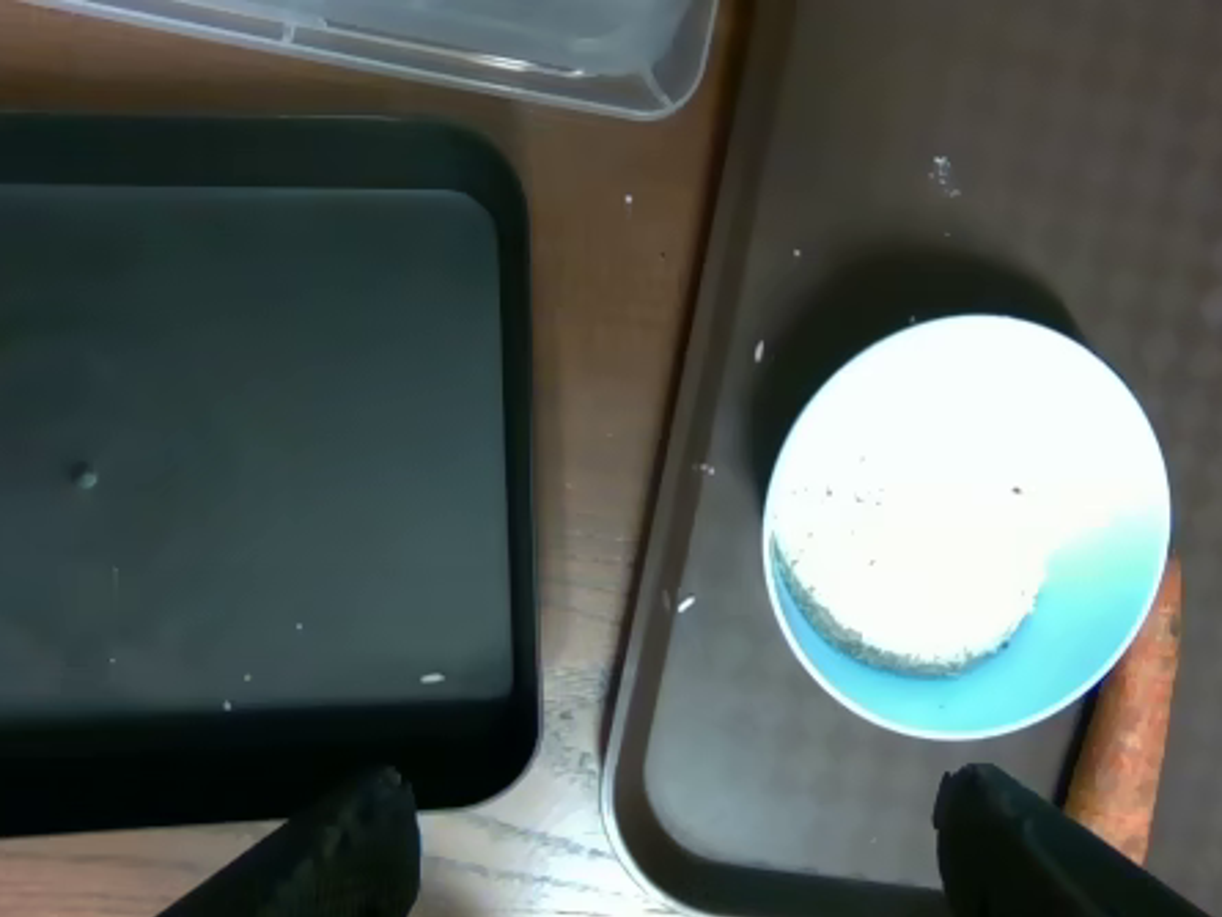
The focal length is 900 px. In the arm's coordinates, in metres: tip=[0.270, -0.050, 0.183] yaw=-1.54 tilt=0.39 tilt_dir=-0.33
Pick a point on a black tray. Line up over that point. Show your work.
Black tray: pixel (160, 586)
Spot straight below the gripper: (583, 544)
Offset right in the picture ~ -0.128 m
Offset up in the picture ~ -0.011 m
Picture right, in the arm's axes = (cos(yaw), sin(yaw)) = (cos(-1.54), sin(-1.54)) = (0.031, -1.000)
Picture up, in the arm's axes = (-sin(yaw), cos(yaw)) = (1.000, 0.031)
Move = offset right * picture right + offset up * picture up = -0.128 * (0.031, -1.000) + (-0.011) * (1.000, 0.031) = (-0.015, 0.128) m
New position = tip + move = (0.270, -0.050) + (-0.015, 0.128) = (0.255, 0.078) m
Length of the move = sqrt((-0.015)**2 + 0.128**2) = 0.129 m
Already lined up (within 0.02 m)? 0.129 >= 0.02, so no
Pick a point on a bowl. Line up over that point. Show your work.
Bowl: pixel (973, 415)
Spot straight below the gripper: (583, 544)
Offset right in the picture ~ 0.121 m
Offset up in the picture ~ 0.042 m
Picture right, in the arm's axes = (cos(yaw), sin(yaw)) = (cos(-1.54), sin(-1.54)) = (0.031, -1.000)
Picture up, in the arm's axes = (-sin(yaw), cos(yaw)) = (1.000, 0.031)
Move = offset right * picture right + offset up * picture up = 0.121 * (0.031, -1.000) + 0.042 * (1.000, 0.031) = (0.046, -0.120) m
New position = tip + move = (0.270, -0.050) + (0.046, -0.120) = (0.316, -0.170) m
Length of the move = sqrt(0.046**2 + (-0.120)**2) = 0.129 m
Already lined up (within 0.02 m)? 0.129 >= 0.02, so no
